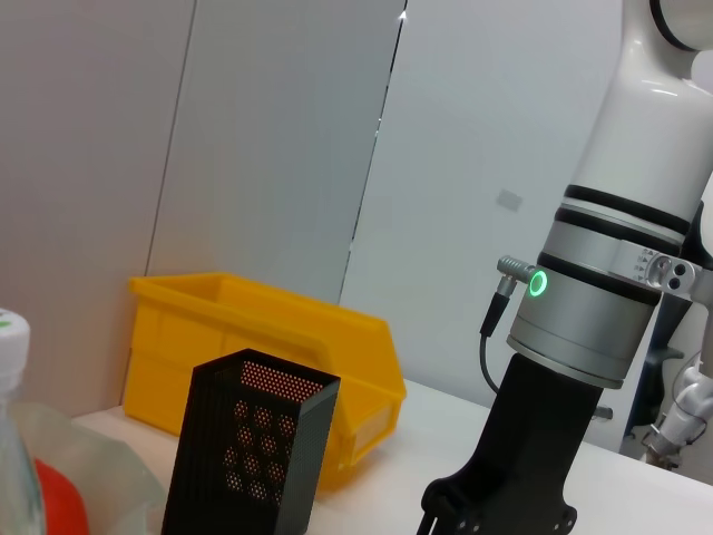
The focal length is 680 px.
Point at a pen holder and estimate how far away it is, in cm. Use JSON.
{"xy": [259, 409], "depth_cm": 39.3}
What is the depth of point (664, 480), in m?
0.741
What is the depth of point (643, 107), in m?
0.311
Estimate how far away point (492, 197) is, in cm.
89.6
